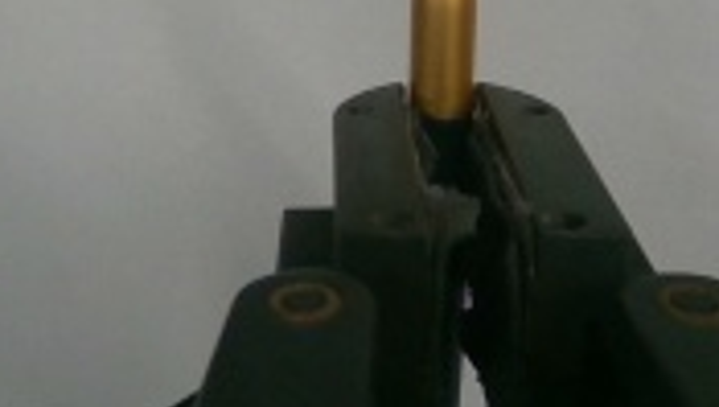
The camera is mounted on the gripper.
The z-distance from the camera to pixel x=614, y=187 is 16.7 cm.
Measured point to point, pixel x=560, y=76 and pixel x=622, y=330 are 10.7 cm apart.
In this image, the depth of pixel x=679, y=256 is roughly 16.5 cm.
